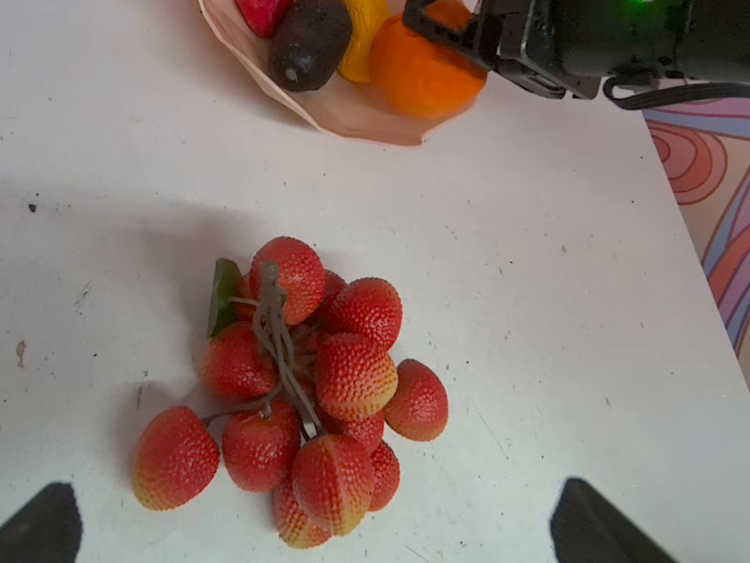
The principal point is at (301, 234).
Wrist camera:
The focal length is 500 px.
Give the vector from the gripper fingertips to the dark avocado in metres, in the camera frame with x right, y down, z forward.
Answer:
[0.004, -0.172, 0.236]
